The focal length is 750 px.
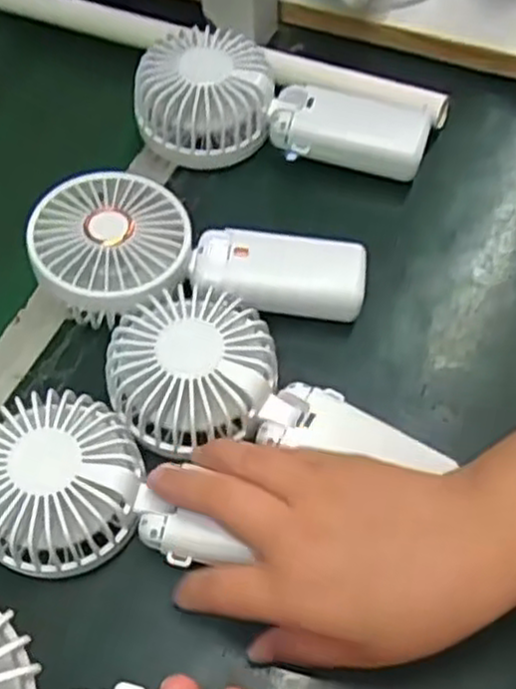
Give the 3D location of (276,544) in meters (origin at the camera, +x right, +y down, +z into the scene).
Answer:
(0.007, 0.083, 0.301)

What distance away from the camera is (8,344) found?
432mm

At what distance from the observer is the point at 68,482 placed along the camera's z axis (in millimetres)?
331

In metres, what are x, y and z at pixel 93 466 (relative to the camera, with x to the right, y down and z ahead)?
(-0.077, 0.058, 0.337)

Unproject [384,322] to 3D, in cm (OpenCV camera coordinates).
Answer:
(6.9, -1.0, 43.0)

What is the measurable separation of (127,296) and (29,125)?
0.881 ft

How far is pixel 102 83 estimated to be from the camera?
569 mm

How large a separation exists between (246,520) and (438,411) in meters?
0.142

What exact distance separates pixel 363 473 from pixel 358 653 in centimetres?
7.4

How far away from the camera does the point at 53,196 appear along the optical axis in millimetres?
418

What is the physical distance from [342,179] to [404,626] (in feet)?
0.972

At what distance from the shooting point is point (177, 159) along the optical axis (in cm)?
48.2

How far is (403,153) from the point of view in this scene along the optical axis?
474 mm

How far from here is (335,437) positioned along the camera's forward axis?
0.359 m

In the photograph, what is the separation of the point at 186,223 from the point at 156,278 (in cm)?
4.2

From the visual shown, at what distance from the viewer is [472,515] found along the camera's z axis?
0.960 feet

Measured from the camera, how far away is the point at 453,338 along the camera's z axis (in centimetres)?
42.5
